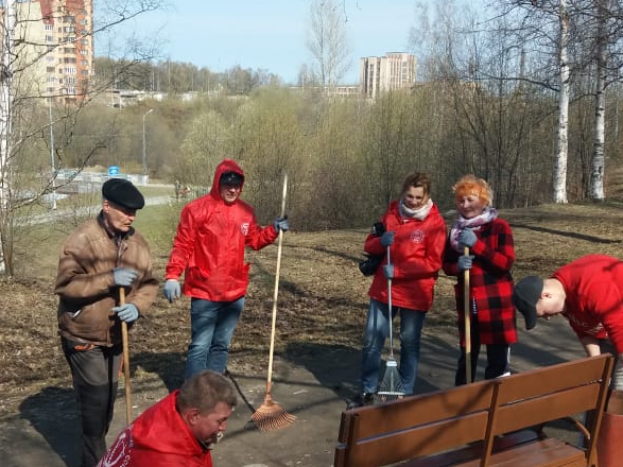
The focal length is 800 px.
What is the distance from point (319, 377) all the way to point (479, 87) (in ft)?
66.5

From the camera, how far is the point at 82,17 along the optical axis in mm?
12064

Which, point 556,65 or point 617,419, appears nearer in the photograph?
point 617,419

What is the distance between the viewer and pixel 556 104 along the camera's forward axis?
25.9 metres

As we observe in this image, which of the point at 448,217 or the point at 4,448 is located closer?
the point at 4,448

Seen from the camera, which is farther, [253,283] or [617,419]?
[253,283]

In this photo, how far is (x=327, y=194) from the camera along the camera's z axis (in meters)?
27.3

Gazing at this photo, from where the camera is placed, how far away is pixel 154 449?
9.86ft

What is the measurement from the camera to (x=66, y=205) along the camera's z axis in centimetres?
2004

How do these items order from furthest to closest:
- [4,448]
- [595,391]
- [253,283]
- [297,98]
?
[297,98] → [253,283] → [4,448] → [595,391]

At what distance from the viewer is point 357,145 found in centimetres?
2780

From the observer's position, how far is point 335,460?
321 cm

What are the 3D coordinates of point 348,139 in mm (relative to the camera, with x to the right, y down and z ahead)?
(1265, -3251, 27916)

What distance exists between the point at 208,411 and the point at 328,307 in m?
6.57

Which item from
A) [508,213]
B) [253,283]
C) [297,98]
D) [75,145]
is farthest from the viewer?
[297,98]

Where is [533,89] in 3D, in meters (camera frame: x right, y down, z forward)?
(6.82, -4.45, 25.37)

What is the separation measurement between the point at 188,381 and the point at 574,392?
2.04m

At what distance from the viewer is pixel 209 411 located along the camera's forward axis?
2.98 metres

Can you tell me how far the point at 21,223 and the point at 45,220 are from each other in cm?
341

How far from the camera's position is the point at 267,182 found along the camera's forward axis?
26100mm

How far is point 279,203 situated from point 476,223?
65.3 feet

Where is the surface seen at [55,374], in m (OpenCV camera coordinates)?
(-2.26, 1.24, 6.97)

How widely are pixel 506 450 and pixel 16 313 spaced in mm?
6431
